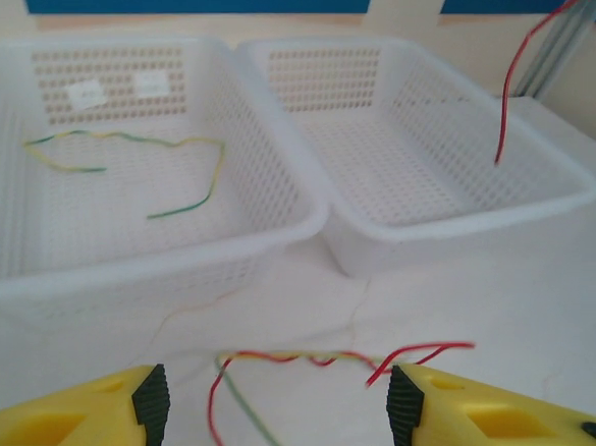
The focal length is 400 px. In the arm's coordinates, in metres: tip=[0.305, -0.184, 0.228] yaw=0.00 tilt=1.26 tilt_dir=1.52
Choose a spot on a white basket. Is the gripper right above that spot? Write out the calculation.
White basket: at (49, 243)
Going straight down, the gripper lands: below the image
Offset right in the image ≈ -0.182 m
Offset up in the image ≈ 0.214 m
Image right, in the arm's axes = (cos(yaw), sin(yaw)) = (cos(0.00), sin(0.00)) = (1.000, 0.000)
Image up, in the arm's axes = (-sin(yaw), cos(yaw)) = (0.000, 1.000)
Move = offset right × image right + offset up × image up = -0.182 × (1.000, 0.000) + 0.214 × (0.000, 1.000) = (-0.182, 0.214) m
Target = tip + move = (0.305, -0.184) + (-0.182, 0.214) = (0.123, 0.030) m
Distance to move = √((-0.182)² + 0.214²) = 0.281 m
Lined up (within 0.02 m)? 0.281 ≥ 0.02, so no
